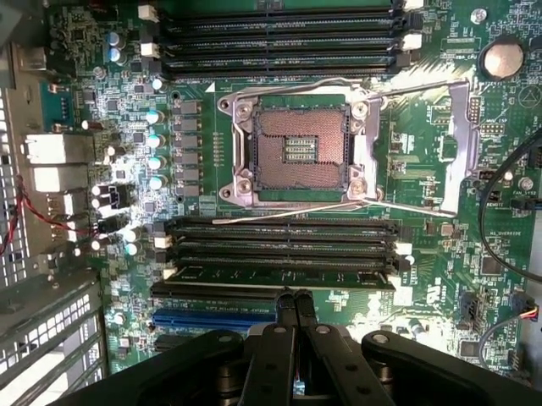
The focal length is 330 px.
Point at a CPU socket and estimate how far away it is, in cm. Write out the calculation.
Location: (298, 150)
Opposite edges: (251, 148), (348, 149)
Size in pixels = sqrt((348 - 251)**2 + (149 - 148)**2) = 97 px
Physical size ~ 5.9 cm
Depth = focal length * physical size / size in pixels = 330 * 5.9 / 97 = 20.1 cm
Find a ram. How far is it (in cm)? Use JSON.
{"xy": [284, 272], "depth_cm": 21.7}
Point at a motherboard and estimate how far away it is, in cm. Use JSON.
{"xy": [423, 161], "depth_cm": 20.0}
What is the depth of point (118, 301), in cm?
24.0
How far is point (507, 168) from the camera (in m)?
0.173
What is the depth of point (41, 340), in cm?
18.5
